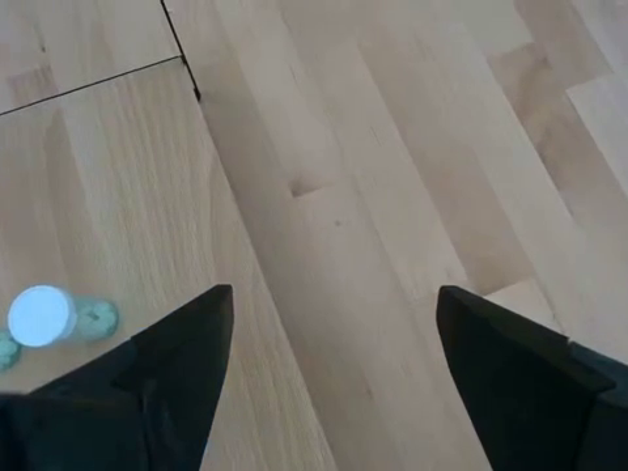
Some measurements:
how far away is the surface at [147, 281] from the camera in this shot The camera is 0.248 meters from the surface at [147, 281].
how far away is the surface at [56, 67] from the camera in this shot The camera is 0.329 meters from the surface at [56, 67].
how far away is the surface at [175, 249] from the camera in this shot The camera is 0.254 meters from the surface at [175, 249].
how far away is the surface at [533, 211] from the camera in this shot The camera is 0.317 meters from the surface at [533, 211].
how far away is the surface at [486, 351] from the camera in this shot The camera is 0.087 meters from the surface at [486, 351].
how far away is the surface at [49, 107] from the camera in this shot The camera is 0.271 meters from the surface at [49, 107].
